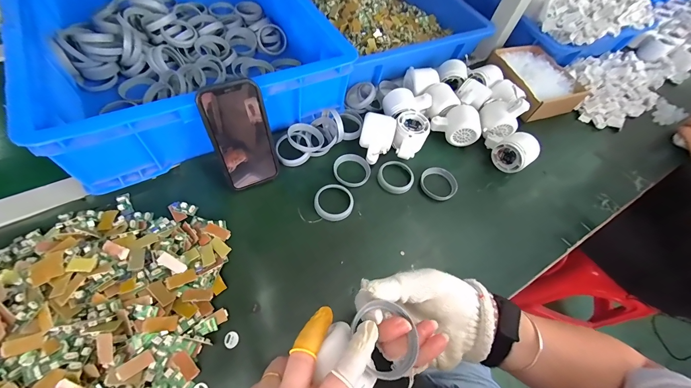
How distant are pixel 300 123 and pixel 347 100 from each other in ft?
0.40

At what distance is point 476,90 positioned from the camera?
526 mm

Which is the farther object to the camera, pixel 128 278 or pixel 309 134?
pixel 309 134

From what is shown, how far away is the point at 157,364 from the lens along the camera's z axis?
0.30 m

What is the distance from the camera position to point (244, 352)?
32.9cm

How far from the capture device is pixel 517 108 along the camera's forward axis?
1.653 feet

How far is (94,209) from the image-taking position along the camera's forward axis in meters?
0.39

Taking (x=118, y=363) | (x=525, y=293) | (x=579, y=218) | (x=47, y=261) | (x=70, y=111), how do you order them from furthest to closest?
(x=525, y=293), (x=579, y=218), (x=70, y=111), (x=47, y=261), (x=118, y=363)

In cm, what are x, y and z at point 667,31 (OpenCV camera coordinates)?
(91.7, -46.3, 82.8)

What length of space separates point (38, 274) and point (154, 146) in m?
0.19

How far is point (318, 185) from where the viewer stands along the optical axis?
45.9 cm

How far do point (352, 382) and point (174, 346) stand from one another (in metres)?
0.22

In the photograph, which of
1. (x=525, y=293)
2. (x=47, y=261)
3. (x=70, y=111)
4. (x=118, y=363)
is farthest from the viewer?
(x=525, y=293)

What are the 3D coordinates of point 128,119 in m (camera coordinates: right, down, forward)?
(-0.256, -0.087, 0.342)

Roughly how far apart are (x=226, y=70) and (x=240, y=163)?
0.754ft

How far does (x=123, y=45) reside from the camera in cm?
48.3

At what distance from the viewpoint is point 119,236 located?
36.1 cm

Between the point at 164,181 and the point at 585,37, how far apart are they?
867 mm

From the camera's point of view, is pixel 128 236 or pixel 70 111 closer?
pixel 128 236

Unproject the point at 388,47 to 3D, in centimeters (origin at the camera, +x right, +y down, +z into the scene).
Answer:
(8.8, -29.8, 59.0)

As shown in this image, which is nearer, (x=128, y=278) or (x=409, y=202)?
(x=128, y=278)

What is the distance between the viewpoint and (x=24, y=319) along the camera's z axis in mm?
298

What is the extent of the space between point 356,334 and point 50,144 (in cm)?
37.8
